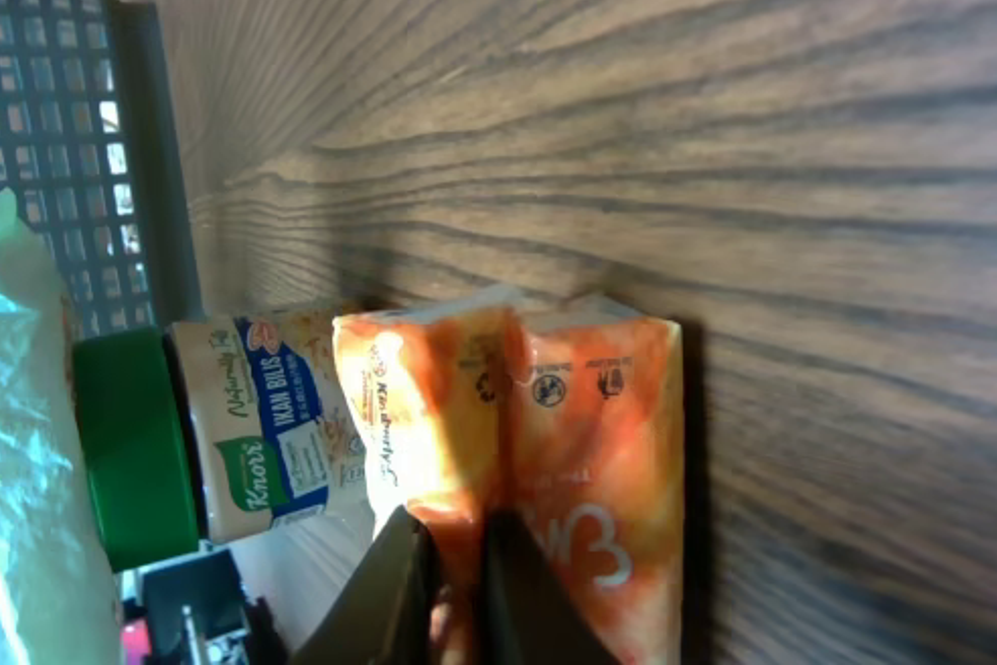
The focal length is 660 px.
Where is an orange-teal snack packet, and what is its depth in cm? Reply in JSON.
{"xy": [590, 353], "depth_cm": 9.0}
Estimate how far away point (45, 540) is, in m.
0.153
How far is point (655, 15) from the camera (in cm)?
9.2
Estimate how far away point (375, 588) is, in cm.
6.7
